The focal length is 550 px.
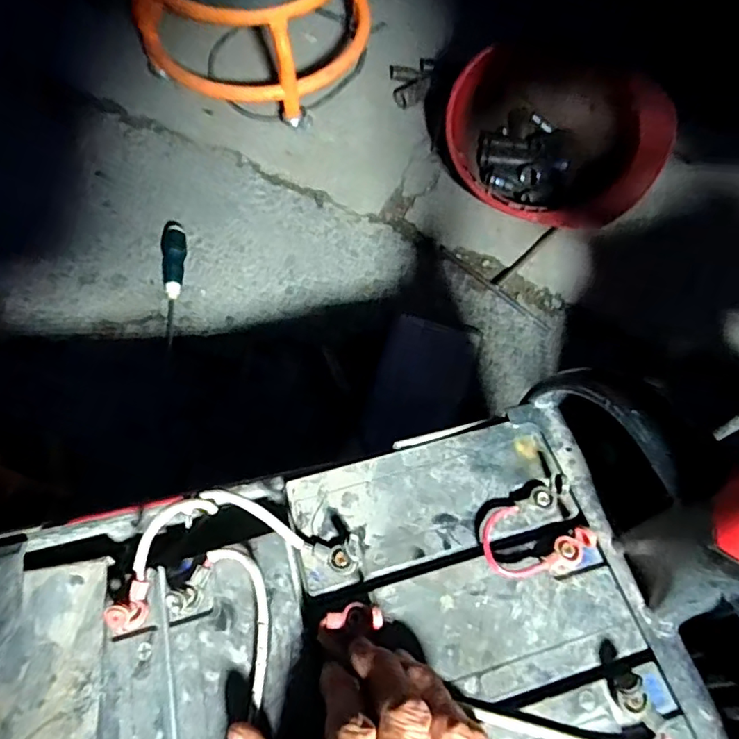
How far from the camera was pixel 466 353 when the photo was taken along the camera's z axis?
71.1 cm

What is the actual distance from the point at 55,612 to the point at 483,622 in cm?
23.4

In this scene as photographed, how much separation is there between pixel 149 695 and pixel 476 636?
17.7cm

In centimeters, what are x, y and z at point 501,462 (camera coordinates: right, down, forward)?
(8.7, 6.2, 36.1)

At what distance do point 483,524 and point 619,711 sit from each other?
0.114m

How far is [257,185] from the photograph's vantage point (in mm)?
809

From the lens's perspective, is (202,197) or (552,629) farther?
(202,197)

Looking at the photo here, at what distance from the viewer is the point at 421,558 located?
32.6cm

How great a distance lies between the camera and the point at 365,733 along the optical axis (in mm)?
243

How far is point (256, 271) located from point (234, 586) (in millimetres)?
516

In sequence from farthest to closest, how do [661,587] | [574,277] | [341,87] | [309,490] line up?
[341,87] > [574,277] > [309,490] > [661,587]

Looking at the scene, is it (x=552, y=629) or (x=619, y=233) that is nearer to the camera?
(x=552, y=629)

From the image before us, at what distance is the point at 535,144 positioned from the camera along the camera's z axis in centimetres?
77.2

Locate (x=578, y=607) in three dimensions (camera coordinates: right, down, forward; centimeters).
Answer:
(11.9, 13.5, 31.2)

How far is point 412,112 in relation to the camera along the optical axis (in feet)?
2.839

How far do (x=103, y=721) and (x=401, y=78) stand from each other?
2.964 ft

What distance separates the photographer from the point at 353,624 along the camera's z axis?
30.5cm

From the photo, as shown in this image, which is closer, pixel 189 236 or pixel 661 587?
pixel 661 587

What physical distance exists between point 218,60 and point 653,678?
990 millimetres

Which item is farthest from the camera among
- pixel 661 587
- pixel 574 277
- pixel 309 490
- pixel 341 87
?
pixel 341 87

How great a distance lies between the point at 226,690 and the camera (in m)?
0.287

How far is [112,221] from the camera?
2.565 ft

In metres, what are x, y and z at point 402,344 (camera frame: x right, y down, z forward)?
(0.043, -0.033, 0.717)
